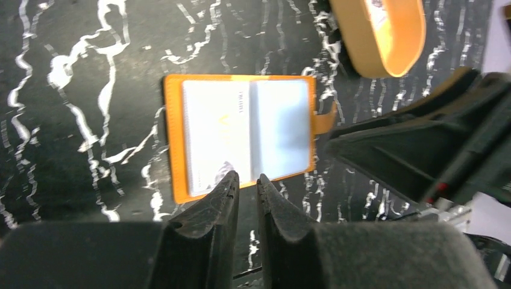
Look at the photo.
In the photo, the pale VIP credit card at pixel x=215, y=99 is found to the left of the gripper.
Distance from the fingertips to the card holder at pixel x=245, y=124: 9.2cm.
The distance between the camera and the pale VIP credit card at pixel x=215, y=99 comes out to 21.4cm.
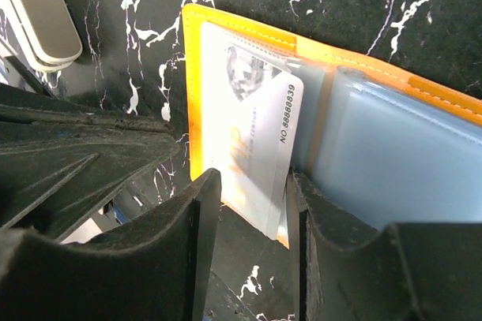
Distance from the fingertips to the pale VIP credit card at pixel x=250, y=88: 3.8cm.
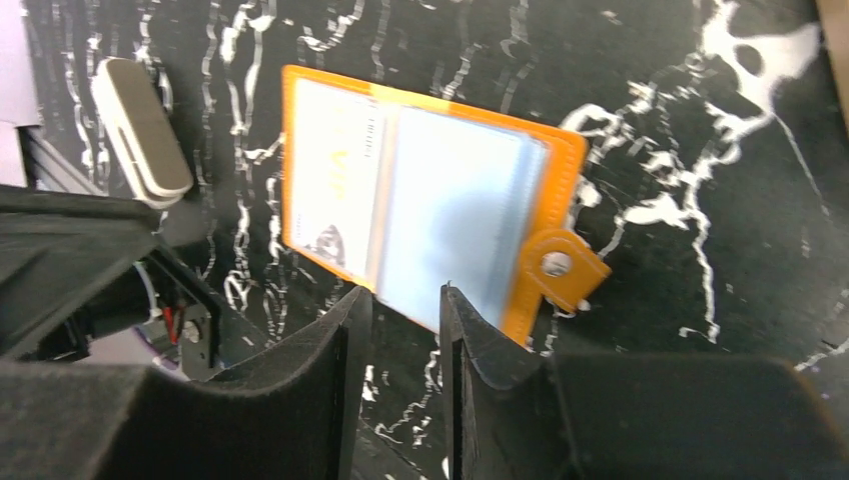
Distance from the fingertips to the card holder at pixel x=429, y=180: 5.7cm.
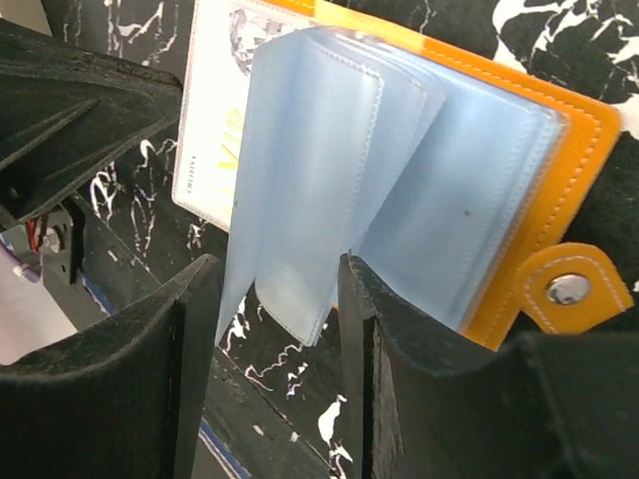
Distance from the fingertips to the pale VIP credit card at pixel x=238, y=21: 9.0cm.
